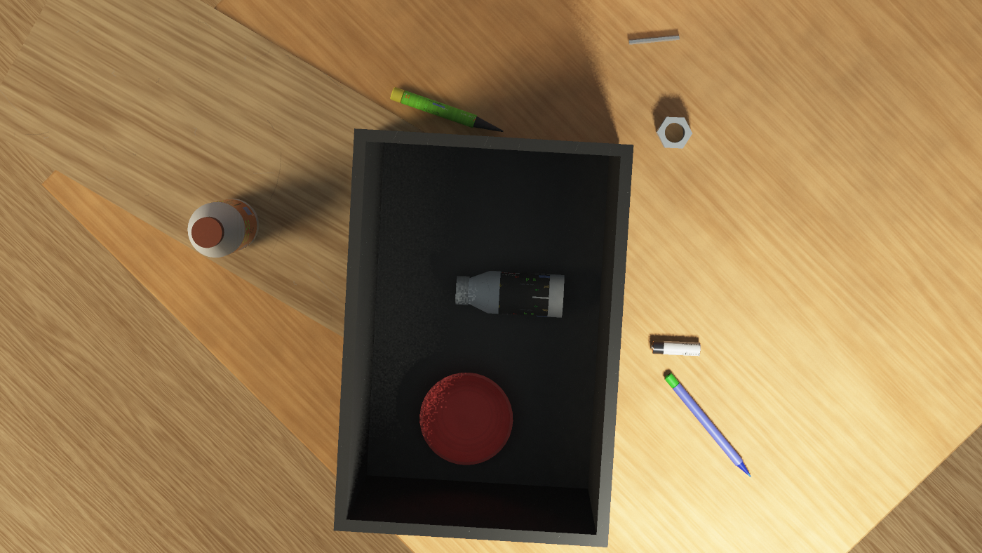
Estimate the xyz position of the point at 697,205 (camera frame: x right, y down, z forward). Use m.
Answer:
(0.218, -0.075, 1.837)

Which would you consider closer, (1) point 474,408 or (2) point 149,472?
(1) point 474,408

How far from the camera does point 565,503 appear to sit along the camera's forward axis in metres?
1.775

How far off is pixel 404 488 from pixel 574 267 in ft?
0.960

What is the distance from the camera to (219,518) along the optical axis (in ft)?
8.365

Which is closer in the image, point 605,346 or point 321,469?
point 605,346

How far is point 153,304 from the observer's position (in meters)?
2.526

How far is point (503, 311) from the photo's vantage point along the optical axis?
1808 mm

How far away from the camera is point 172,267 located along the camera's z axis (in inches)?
72.94

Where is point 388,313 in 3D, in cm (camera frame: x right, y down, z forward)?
(-10.9, 3.9, 184.7)

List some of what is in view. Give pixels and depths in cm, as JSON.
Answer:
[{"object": "nut", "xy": [682, 124], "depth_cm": 181.4}, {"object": "pen", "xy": [705, 422], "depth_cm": 184.5}]

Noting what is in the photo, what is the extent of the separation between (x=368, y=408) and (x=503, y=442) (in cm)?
14.7

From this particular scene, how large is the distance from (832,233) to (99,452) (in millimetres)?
1212

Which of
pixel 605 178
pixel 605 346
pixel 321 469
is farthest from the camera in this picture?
pixel 321 469

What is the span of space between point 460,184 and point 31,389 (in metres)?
0.988

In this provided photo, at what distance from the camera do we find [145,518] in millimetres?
2552

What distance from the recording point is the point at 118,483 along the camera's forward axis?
254.8 cm

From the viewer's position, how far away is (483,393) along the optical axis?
72.64 inches
